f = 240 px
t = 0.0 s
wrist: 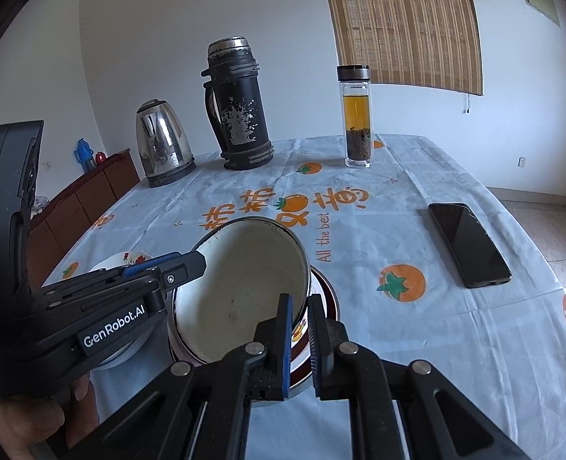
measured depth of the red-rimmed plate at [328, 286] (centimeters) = 17
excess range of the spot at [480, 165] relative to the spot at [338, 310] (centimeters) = 133
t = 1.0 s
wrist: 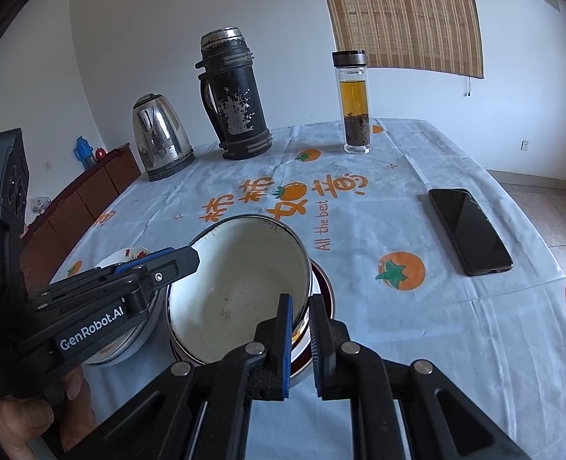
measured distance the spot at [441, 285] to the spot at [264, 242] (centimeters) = 18
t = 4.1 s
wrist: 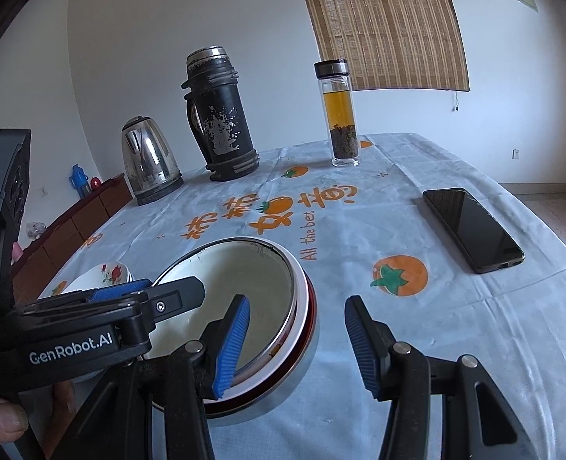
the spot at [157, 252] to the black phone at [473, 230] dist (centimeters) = 43
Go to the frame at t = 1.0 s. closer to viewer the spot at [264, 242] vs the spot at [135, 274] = spot at [135, 274]
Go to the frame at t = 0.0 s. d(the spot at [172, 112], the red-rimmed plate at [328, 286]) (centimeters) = 66
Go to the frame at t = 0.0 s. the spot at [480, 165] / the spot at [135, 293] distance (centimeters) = 231
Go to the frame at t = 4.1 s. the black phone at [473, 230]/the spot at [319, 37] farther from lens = spot at [319, 37]
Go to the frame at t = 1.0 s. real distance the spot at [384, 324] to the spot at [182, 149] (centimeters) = 66
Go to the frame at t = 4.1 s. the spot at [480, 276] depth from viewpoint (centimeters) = 16
